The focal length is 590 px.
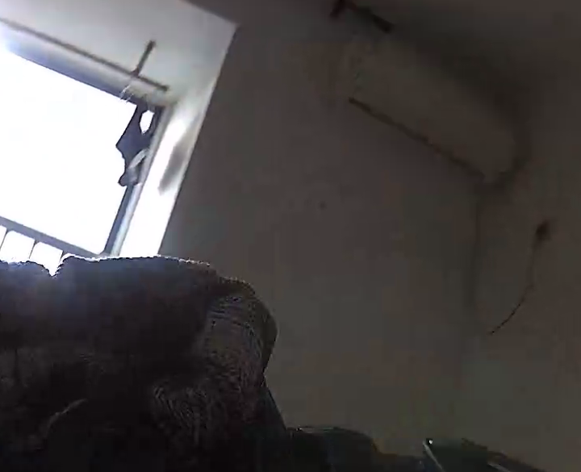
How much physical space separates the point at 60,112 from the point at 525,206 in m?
1.91

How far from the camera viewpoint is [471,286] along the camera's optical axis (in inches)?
87.00

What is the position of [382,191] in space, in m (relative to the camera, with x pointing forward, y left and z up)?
(2.111, -0.327, 0.156)

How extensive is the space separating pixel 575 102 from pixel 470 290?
0.82 m

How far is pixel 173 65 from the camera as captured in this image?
2254 mm

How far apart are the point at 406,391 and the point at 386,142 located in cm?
88.1

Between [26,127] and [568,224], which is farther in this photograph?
[26,127]

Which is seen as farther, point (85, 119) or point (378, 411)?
point (85, 119)

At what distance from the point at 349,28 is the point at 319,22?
0.13 meters

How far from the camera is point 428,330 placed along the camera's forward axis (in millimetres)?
2084

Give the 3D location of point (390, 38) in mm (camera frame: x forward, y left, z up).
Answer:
(2128, -379, 725)

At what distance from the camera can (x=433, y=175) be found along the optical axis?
223.2 centimetres

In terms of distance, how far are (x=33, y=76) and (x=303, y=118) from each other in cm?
121.7

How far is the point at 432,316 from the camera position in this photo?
2.10 meters

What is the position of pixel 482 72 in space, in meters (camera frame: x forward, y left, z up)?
(2.323, -0.798, 0.665)

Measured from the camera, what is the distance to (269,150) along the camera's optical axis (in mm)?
1945

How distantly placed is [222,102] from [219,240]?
0.46 meters

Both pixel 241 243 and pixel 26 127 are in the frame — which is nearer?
pixel 241 243

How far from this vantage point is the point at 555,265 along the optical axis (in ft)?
6.24

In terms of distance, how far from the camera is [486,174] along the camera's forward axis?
229.2cm

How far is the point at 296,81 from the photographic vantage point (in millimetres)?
2041
